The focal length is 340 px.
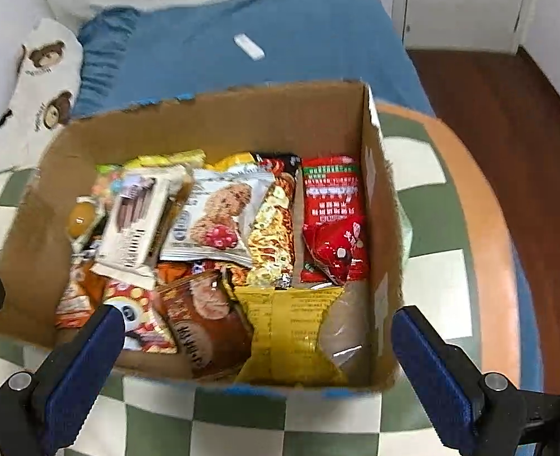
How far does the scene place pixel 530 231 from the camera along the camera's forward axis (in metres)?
1.09

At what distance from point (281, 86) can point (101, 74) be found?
1.13m

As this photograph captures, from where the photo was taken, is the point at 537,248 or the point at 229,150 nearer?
the point at 229,150

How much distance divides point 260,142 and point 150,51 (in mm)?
1057

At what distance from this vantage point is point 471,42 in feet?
5.10

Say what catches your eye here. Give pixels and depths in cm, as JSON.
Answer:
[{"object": "white chocolate-biscuit pack", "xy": [134, 224], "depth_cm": 29.4}, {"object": "yellow pack", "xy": [287, 330], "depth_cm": 23.1}, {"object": "red pack", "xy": [334, 202], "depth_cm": 32.9}, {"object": "green-and-white checked cushion", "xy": [315, 447], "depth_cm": 24.0}, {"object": "blue bed", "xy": [259, 34], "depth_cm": 107.0}, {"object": "open cardboard box", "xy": [204, 124], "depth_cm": 32.9}]

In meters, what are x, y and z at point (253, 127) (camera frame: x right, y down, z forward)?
(-0.026, -0.099, 0.330)

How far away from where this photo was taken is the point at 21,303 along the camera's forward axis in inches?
10.37

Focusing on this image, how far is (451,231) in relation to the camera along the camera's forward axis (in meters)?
0.28

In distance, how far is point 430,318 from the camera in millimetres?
258

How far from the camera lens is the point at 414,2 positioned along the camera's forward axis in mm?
1367

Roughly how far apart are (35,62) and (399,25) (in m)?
1.73

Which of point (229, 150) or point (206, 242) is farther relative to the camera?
point (229, 150)

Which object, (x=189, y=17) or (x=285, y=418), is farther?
(x=189, y=17)

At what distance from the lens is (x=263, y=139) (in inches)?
13.48

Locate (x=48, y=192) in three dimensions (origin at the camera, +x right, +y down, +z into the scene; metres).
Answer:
(-0.250, -0.035, 0.311)

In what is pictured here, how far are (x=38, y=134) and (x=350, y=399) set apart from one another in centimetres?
120.6

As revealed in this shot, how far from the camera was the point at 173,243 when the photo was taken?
0.28 meters
